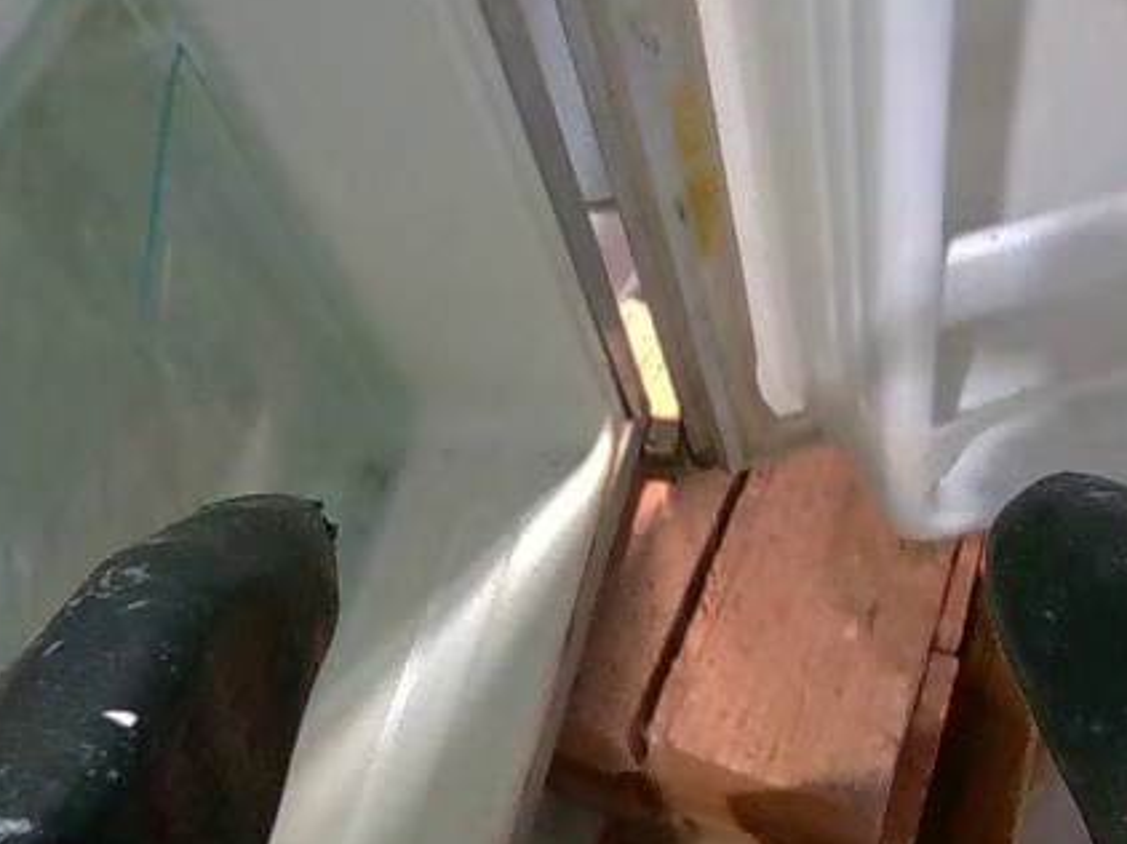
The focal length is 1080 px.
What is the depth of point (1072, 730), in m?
0.089
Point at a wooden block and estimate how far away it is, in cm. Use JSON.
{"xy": [791, 685], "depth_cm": 42.1}
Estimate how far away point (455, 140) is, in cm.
29.6
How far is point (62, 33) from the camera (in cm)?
24.7
